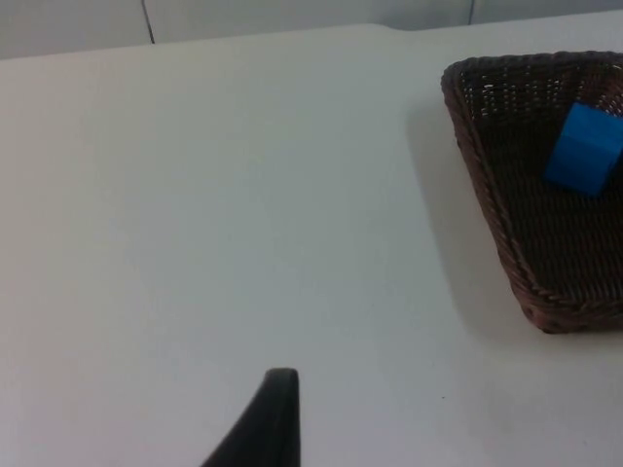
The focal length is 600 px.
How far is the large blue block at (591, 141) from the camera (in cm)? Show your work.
Physical size ≈ 7.0 cm
Opposite edges: (572, 188), (604, 111)
Size in pixels = √((604 − 572)² + (188 − 111)²) = 83 px
Depth = focal length × physical size / size in pixels = 600 × 7.0 / 83 = 50.6 cm
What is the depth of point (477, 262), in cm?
50.0
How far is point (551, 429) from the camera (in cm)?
40.7
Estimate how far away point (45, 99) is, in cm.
65.9
